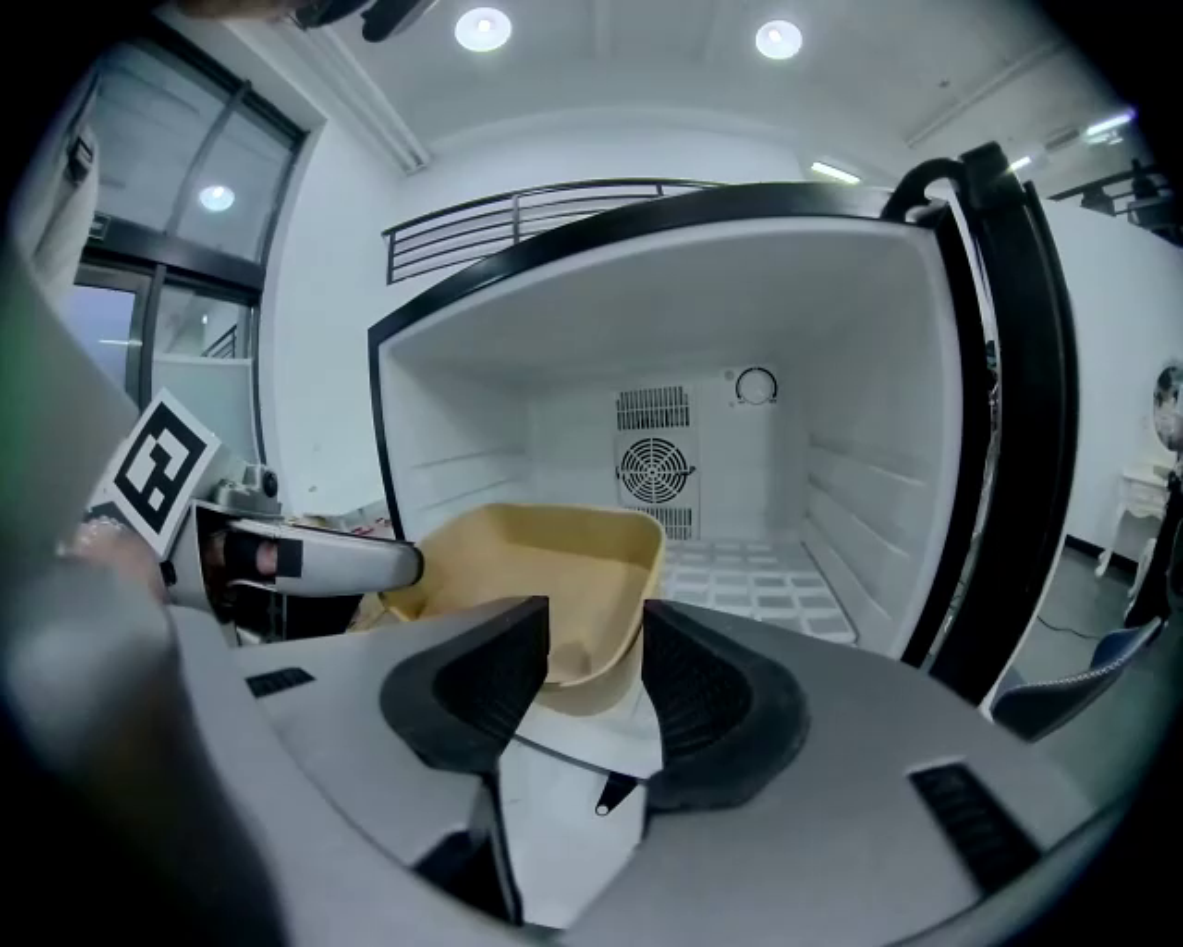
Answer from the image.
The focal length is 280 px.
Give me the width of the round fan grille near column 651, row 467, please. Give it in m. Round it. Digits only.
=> 0.08
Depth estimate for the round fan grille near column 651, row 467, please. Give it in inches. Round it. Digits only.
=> 13
